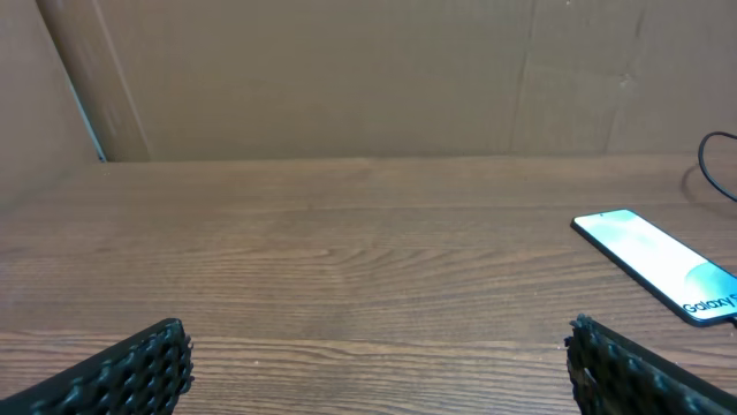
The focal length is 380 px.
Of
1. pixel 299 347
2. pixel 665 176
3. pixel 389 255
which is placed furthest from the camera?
pixel 665 176

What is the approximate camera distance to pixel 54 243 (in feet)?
1.474

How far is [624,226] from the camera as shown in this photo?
40.2 centimetres

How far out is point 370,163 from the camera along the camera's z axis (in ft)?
1.982

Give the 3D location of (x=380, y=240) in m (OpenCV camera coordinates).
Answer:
(0.013, 0.036, 0.420)

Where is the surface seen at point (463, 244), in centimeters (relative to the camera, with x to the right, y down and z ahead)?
(10.1, 3.9, 40.4)

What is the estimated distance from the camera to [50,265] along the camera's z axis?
41.0 cm

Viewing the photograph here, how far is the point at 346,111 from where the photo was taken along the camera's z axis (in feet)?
1.991

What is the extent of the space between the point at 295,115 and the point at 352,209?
0.758 ft

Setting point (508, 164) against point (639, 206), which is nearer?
point (639, 206)

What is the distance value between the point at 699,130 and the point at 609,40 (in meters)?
0.210

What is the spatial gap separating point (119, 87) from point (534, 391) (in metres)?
0.744

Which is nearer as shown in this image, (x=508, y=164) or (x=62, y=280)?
(x=62, y=280)

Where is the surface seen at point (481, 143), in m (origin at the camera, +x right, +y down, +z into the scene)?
(0.183, -0.105, 0.608)

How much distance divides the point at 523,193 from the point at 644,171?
0.648 feet

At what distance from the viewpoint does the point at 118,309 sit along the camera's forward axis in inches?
13.57

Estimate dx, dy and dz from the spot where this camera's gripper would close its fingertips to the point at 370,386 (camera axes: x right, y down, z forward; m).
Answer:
(0.002, 0.093, 0.170)

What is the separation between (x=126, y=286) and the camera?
1.226 feet

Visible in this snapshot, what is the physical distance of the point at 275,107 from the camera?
2.028 ft

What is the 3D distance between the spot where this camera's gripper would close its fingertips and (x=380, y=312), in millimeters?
237

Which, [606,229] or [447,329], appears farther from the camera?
[606,229]

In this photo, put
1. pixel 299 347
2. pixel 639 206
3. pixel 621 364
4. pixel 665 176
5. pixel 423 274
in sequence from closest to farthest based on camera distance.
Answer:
pixel 621 364 < pixel 299 347 < pixel 423 274 < pixel 639 206 < pixel 665 176

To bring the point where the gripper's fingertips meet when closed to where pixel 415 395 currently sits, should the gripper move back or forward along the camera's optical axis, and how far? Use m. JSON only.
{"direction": "forward", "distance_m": 0.163}

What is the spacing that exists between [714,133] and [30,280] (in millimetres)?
845

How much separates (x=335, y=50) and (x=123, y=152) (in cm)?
45.8

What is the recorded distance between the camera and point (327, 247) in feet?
1.351

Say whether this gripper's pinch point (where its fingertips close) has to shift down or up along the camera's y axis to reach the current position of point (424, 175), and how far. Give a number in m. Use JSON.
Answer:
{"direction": "up", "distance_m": 0.082}
